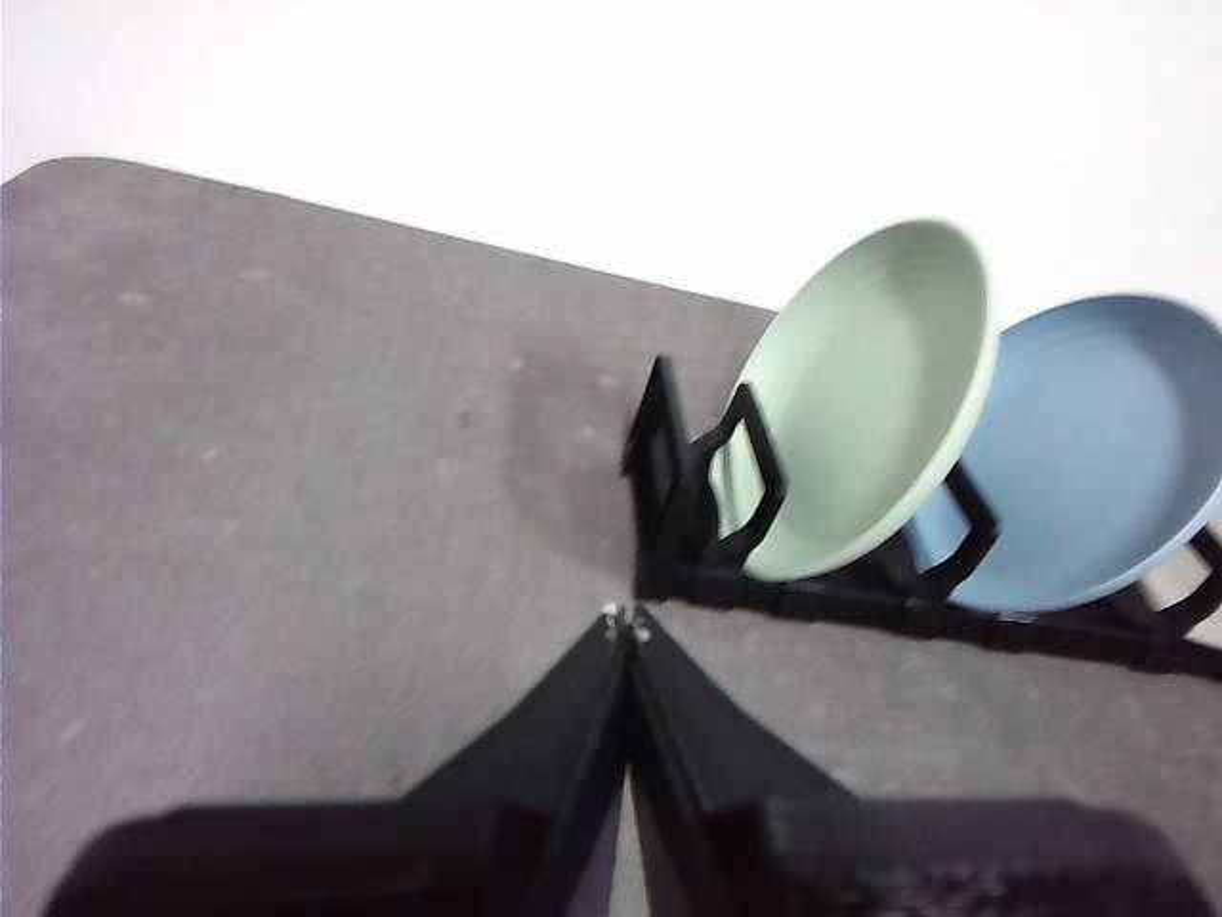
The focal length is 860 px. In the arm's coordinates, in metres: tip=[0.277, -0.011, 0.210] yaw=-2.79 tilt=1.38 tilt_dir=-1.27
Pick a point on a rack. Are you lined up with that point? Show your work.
Rack: at (690, 562)
Going straight down, the gripper lands: below the picture
Offset right in the picture ~ 0.079 m
Offset up in the picture ~ 0.251 m
Picture right, in the arm's axes = (cos(yaw), sin(yaw)) = (cos(-2.79), sin(-2.79)) = (-0.939, -0.344)
Picture up, in the arm's axes = (-sin(yaw), cos(yaw)) = (0.344, -0.939)
Move = offset right * picture right + offset up * picture up = 0.079 * (-0.939, -0.344) + 0.251 * (0.344, -0.939) = (0.012, -0.263) m
New position = tip + move = (0.277, -0.011) + (0.012, -0.263) = (0.289, -0.274) m
Length of the move = sqrt(0.012**2 + (-0.263)**2) = 0.263 m
Lined up (within 0.02 m)? 0.263 >= 0.02, so no
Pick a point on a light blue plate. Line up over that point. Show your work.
Light blue plate: at (1093, 453)
Going straight down, the gripper lands: below the picture
Offset right in the picture ~ 0.287 m
Offset up in the picture ~ 0.310 m
Picture right, in the arm's axes = (cos(yaw), sin(yaw)) = (cos(-2.79), sin(-2.79)) = (-0.939, -0.344)
Picture up, in the arm's axes = (-sin(yaw), cos(yaw)) = (0.344, -0.939)
Move = offset right * picture right + offset up * picture up = 0.287 * (-0.939, -0.344) + 0.310 * (0.344, -0.939) = (-0.163, -0.390) m
New position = tip + move = (0.277, -0.011) + (-0.163, -0.390) = (0.114, -0.401) m
Length of the move = sqrt((-0.163)**2 + (-0.390)**2) = 0.423 m
Lined up to begin with (within 0.02 m)? 0.423 >= 0.02, so no
